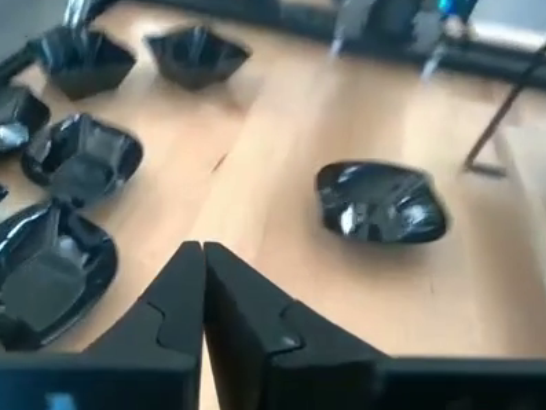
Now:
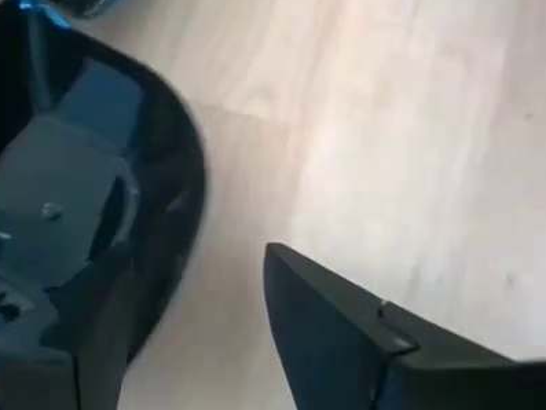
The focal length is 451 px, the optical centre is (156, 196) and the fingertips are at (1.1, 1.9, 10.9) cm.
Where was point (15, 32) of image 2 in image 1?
[48, 211]
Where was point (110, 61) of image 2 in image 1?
[88, 228]
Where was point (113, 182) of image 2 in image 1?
[75, 284]
